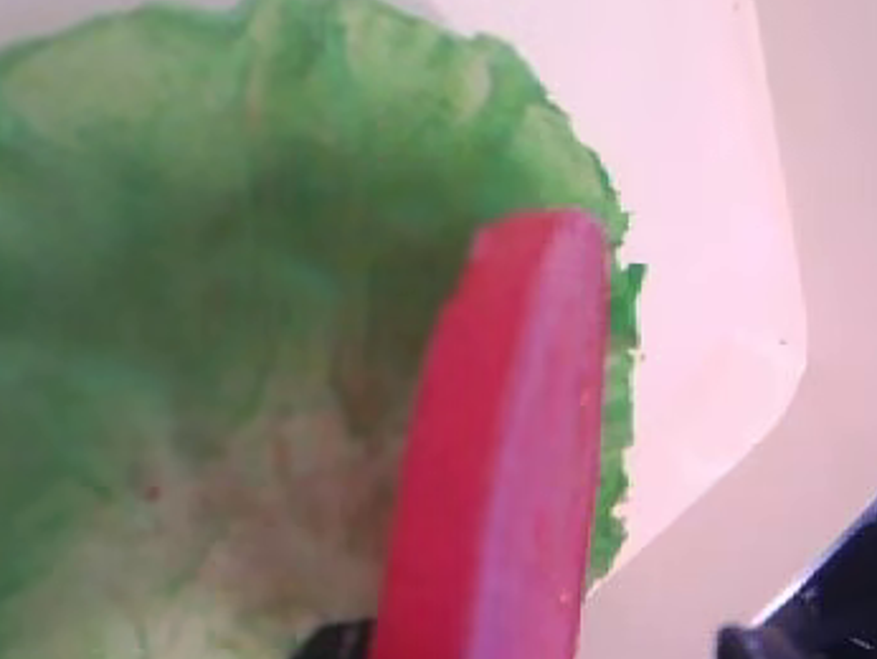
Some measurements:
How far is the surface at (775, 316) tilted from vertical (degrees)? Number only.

90

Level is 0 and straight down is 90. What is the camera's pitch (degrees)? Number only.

48

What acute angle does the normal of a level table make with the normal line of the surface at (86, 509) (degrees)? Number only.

5

